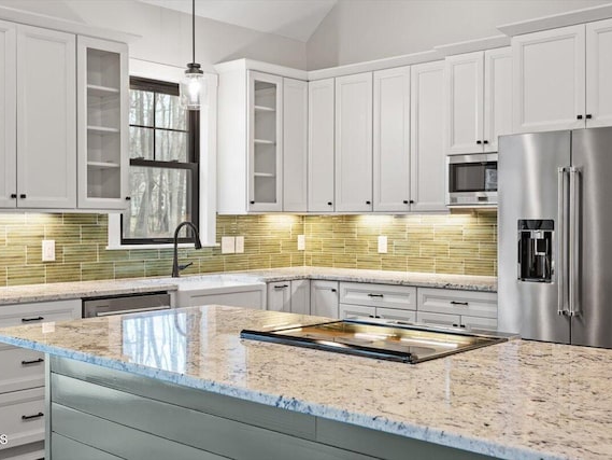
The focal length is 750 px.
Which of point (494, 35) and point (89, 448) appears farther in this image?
point (494, 35)

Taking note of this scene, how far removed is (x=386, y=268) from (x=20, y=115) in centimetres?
290

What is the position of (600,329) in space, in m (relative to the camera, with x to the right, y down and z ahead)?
(1.52, 0.51, 3.84)

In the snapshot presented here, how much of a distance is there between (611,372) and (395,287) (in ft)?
10.1

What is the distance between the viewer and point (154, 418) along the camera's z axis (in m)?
2.15

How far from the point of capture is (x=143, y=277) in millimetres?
5135

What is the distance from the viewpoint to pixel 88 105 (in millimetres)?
4489

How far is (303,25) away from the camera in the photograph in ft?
20.1

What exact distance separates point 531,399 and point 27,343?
5.14 feet

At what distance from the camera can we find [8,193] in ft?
13.4

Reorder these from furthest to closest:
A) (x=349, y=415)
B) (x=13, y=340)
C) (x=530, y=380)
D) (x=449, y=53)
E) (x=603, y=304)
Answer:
(x=449, y=53)
(x=603, y=304)
(x=13, y=340)
(x=530, y=380)
(x=349, y=415)

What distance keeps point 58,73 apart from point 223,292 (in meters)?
1.62

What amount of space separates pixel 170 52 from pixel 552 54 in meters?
2.59

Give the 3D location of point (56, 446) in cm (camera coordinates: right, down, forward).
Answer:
(-86, 74, 258)

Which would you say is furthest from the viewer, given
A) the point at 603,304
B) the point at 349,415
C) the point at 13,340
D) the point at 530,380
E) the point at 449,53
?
the point at 449,53

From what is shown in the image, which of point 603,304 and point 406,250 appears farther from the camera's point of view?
point 406,250

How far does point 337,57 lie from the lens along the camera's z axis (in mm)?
6087

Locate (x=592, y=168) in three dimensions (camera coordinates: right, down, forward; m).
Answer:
(1.48, -0.32, 3.86)

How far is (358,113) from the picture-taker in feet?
18.1

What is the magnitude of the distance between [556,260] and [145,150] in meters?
2.83

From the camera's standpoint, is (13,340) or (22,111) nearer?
(13,340)

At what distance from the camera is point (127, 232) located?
16.8 ft

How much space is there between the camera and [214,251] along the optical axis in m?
5.59
